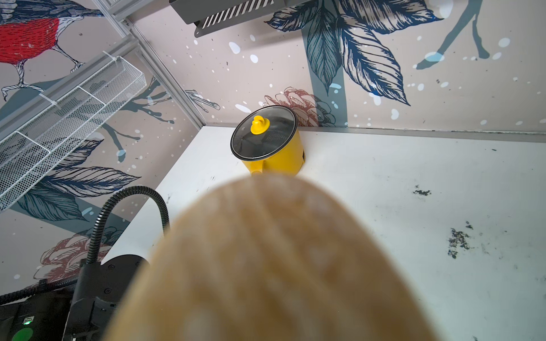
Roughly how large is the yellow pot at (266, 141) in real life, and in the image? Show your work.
Actual size ≈ 17.3 cm
Edges: (231, 140), (300, 140)
Apparent size = 300 - 231 = 69 px
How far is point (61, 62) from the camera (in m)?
0.52
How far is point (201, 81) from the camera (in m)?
0.69
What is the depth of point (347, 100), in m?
0.51
